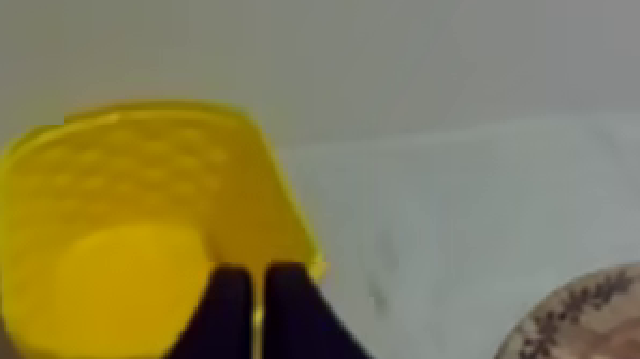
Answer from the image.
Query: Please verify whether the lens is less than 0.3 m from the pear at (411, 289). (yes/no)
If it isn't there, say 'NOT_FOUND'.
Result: NOT_FOUND
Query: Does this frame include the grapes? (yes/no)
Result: no
